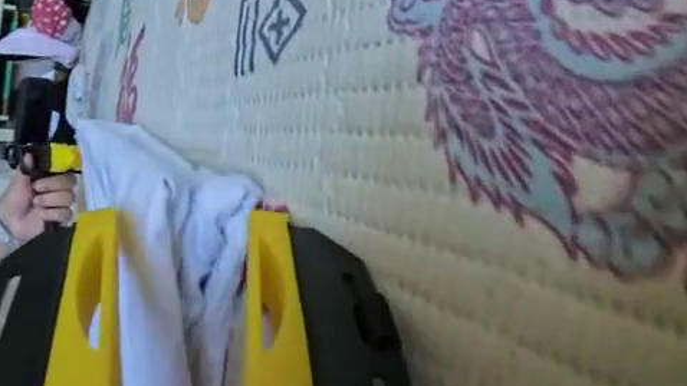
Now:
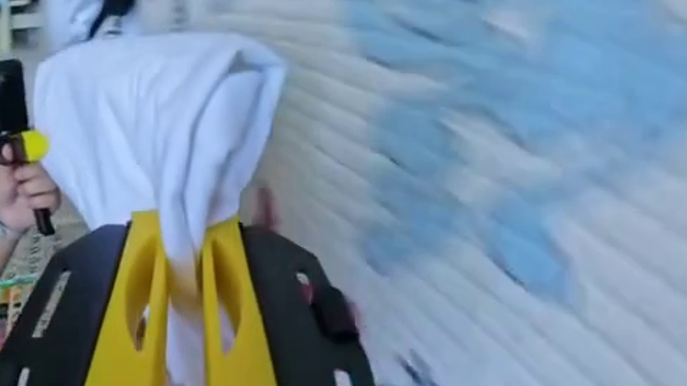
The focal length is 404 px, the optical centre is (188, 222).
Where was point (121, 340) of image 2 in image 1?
moved
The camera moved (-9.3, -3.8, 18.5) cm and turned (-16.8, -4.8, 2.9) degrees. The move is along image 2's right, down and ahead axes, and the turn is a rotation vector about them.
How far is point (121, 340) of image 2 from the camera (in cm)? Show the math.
In image 1: it moved, so can't triangulate
Depth ≈ 7.8 cm
